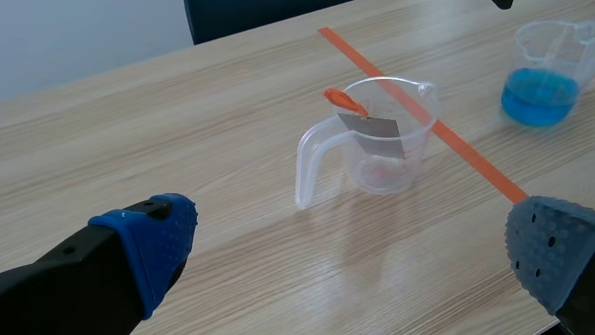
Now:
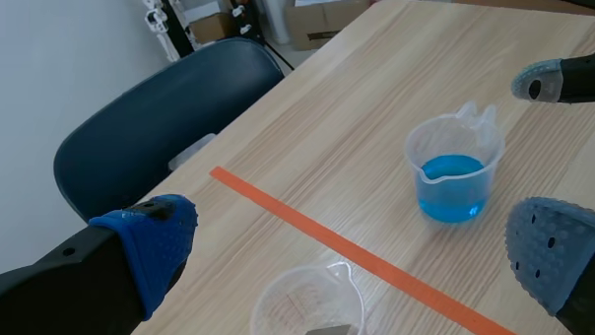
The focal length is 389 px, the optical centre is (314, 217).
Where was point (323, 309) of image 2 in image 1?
hidden
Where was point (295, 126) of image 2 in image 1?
[408, 20]
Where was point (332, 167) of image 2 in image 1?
[431, 57]
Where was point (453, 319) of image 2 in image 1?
[497, 186]
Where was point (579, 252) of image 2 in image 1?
on the gripper
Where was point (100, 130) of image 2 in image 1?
out of view
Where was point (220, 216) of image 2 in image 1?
[317, 60]
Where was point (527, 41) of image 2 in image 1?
out of view
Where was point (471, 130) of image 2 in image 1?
[582, 44]
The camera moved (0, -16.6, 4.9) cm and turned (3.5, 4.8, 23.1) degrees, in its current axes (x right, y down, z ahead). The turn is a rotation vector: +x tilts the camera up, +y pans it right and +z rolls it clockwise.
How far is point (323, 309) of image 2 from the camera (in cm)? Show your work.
Same point in image 1: hidden, so can't triangulate
Estimated depth: about 37.1 cm
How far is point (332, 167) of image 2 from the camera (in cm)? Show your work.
Same point in image 1: (431, 57)
Lens distortion: small
With the camera's turn undone = (431, 57) rotated by (-3.5, -4.8, -23.1) degrees = (331, 60)
Shift in y = 60 - 167 = -107 px
Pixels from centre = 60 - 217 = -157 px
Depth = (focal length * move down - pixels from centre * move ahead) / shift = (389 * (-16.6) - (-157) * 4.9) / (-107) = (-6457.4 - (-769.3)) / (-107) = -5688.1 / (-107) = 53.2 cm
